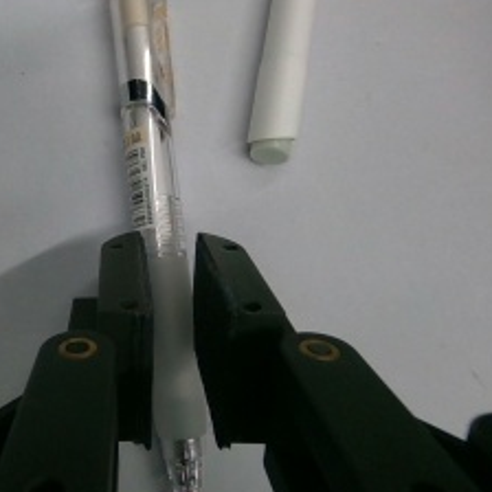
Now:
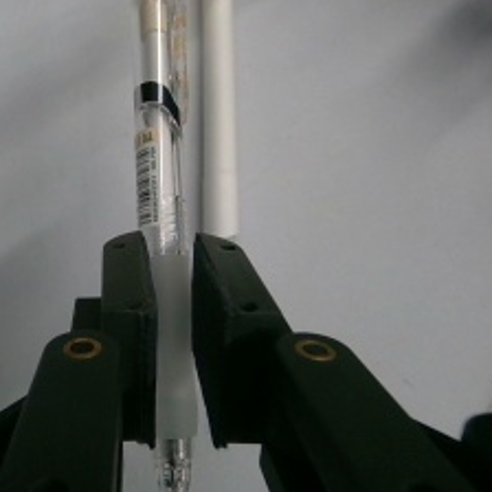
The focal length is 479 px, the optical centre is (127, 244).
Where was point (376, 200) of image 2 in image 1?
[470, 153]
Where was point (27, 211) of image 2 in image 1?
[18, 58]
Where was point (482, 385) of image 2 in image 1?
out of view
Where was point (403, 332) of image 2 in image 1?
[475, 321]
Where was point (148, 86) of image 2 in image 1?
moved
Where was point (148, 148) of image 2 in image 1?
moved
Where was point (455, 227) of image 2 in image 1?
out of view
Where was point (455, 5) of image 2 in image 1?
out of view
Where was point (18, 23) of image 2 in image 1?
out of view
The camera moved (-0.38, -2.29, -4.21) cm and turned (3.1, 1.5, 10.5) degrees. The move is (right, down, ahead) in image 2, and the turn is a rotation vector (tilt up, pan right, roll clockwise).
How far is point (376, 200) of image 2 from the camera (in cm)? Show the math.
Match in image 1: (470, 153)
Lens distortion: small
With the camera's turn undone = (470, 153) rotated by (-3.1, -1.5, -10.5) degrees = (428, 123)
Disparity in y = 123 - 200 = -77 px
Pixels from centre = 123 - 244 = -121 px
Depth = (focal length * move down - pixels from centre * move ahead) / disparity = (479 * (-2.29) - (-121) * (-4.21)) / (-77) = (-1096.91 - 509.41) / (-77) = -1606.32 / (-77) = 20.9 cm
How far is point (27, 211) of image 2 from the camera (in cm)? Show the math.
Match in image 1: (18, 58)
Lens distortion: small
With the camera's turn undone = (18, 58) rotated by (-3.1, -1.5, -10.5) degrees = (-23, 110)
Disparity in y = 110 - 211 = -101 px
Pixels from centre = 110 - 244 = -134 px
Depth = (focal length * move down - pixels from centre * move ahead) / disparity = (479 * (-2.29) - (-134) * (-4.21)) / (-101) = (-1096.91 - 564.14) / (-101) = -1661.05 / (-101) = 16.4 cm
